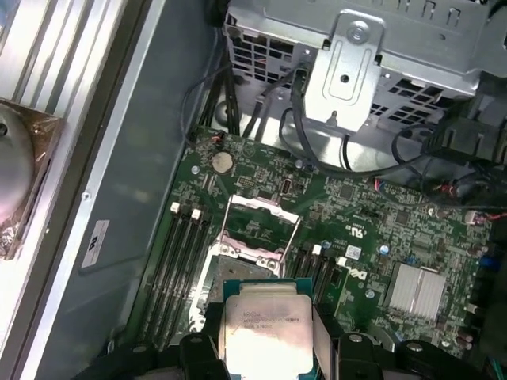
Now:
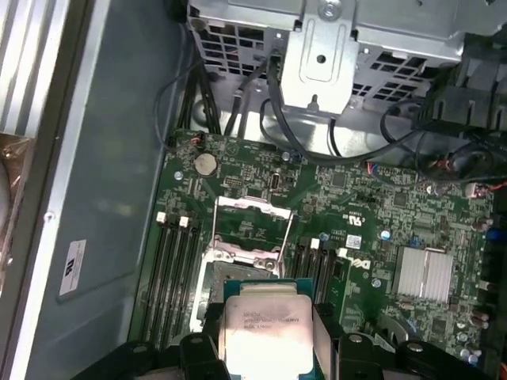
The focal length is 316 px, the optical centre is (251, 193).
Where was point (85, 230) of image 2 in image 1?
[110, 211]
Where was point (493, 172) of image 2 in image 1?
[493, 202]
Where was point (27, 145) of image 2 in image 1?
[55, 124]
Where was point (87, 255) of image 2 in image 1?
[108, 234]
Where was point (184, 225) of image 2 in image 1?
[196, 217]
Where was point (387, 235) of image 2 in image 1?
[386, 250]
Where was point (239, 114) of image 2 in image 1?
[259, 118]
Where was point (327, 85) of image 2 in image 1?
[347, 104]
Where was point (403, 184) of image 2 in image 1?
[407, 203]
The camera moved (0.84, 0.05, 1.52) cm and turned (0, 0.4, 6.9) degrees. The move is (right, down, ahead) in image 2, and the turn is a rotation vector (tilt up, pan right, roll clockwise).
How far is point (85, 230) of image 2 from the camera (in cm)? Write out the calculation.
Same point in image 1: (110, 211)
Lens distortion: small
Corrected for the turn = (110, 211) rotated by (0, -0.4, -6.9) degrees = (111, 228)
Disparity in x = 111 − 85 = 26 px
Pixels from centre = 111 − 251 = -140 px
Depth = (focal length × move right − pixels from centre × move ahead) ÷ disparity = (316 × 0.84 − (-140) × 1.52) ÷ 26 = (265.44 − (-212.8)) ÷ 26 = 478.24 ÷ 26 = 18.4 cm
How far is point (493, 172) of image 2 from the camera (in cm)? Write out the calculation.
Same point in image 1: (493, 202)
Lens distortion: small
Corrected for the turn = (493, 202) rotated by (0, -0.4, -6.9) degrees = (489, 173)
Disparity in x = 489 − 493 = -4 px, too small to triangulate
Estimated depth ≈ 27.3 cm
